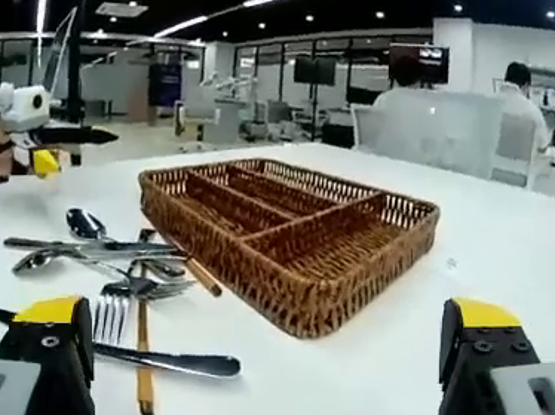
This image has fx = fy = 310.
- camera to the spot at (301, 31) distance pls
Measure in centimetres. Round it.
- Close to 515 centimetres.
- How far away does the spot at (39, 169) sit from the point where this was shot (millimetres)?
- Its depth is about 307 millimetres.
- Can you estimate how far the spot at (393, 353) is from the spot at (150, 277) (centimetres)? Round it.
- Close to 23 centimetres.
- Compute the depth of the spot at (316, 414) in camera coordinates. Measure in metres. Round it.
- 0.17 metres from the camera.
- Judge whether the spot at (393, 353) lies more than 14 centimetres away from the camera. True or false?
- true
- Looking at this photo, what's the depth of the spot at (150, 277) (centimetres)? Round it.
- It's about 28 centimetres away.
